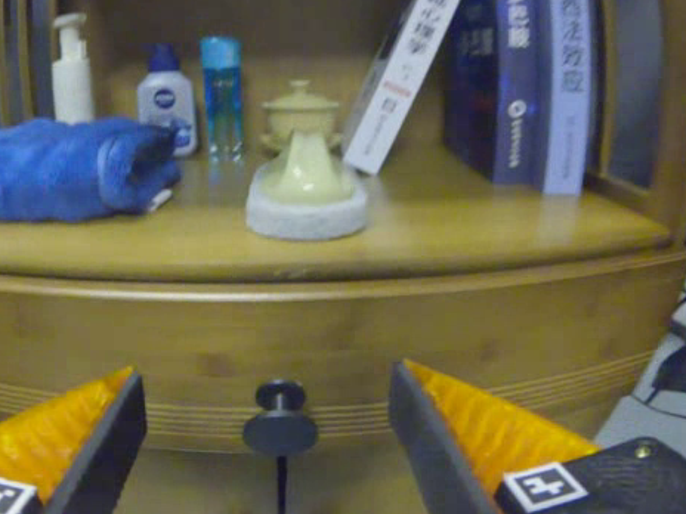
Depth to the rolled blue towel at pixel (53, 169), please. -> 25.9 cm.
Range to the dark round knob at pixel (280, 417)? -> 22.0 cm.
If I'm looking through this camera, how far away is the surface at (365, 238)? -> 28.6 cm.
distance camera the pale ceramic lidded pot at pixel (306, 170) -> 27.9 cm.
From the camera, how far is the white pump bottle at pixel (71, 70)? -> 40.2 cm.
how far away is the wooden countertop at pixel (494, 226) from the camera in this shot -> 30.6 cm.
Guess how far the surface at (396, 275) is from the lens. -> 25.8 cm.
